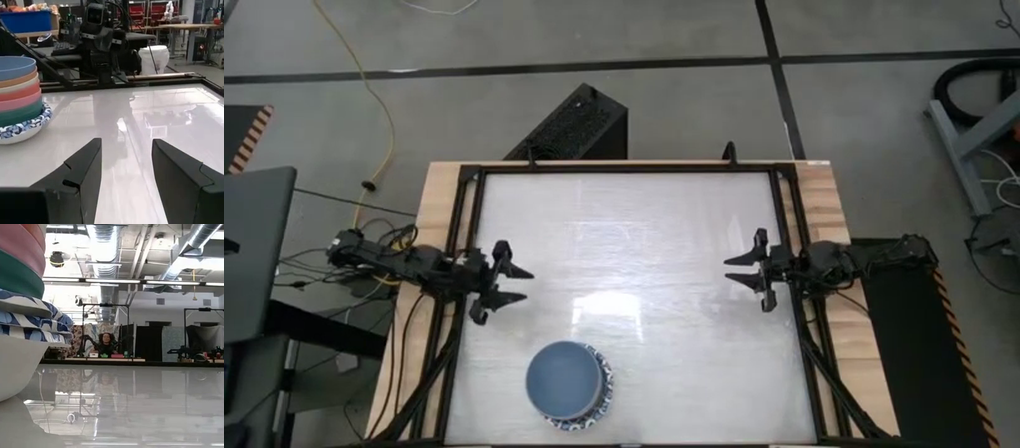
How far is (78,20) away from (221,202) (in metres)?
0.613

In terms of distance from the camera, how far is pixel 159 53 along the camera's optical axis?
3151 millimetres

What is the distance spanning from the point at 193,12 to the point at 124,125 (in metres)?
5.338

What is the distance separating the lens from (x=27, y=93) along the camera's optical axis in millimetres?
417

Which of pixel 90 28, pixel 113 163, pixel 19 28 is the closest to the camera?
pixel 113 163

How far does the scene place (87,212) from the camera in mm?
71

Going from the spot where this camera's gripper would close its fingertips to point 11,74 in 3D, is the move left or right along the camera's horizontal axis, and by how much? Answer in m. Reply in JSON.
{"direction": "left", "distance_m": 0.200}

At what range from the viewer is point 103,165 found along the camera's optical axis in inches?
15.10

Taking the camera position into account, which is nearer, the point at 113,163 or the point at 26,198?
the point at 26,198

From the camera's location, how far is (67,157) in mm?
409

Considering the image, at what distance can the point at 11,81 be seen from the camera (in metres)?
0.383

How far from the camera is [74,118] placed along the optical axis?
0.568 metres

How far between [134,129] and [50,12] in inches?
83.59

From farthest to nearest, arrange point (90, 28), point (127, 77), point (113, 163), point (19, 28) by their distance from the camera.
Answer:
1. point (19, 28)
2. point (127, 77)
3. point (90, 28)
4. point (113, 163)

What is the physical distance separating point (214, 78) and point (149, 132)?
3.685m

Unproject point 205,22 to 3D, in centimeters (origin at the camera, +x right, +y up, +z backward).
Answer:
(218.1, 211.3, -475.9)

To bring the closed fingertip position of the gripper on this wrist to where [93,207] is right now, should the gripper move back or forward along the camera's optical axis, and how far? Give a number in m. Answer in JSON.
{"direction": "back", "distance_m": 0.029}

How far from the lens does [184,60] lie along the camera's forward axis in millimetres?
5139

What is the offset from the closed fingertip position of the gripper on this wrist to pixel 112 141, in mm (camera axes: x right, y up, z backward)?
(-7, -48, -344)

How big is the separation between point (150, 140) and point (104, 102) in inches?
10.02

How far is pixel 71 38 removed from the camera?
565mm

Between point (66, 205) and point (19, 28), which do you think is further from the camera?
point (19, 28)

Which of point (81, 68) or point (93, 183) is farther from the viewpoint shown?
point (81, 68)

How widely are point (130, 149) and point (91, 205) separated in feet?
1.159

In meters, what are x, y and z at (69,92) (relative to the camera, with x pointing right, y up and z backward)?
(-0.164, 0.075, -0.766)

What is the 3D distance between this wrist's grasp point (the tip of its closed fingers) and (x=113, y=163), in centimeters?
29.0

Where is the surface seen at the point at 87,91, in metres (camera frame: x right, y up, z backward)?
(-0.095, 0.077, -0.766)
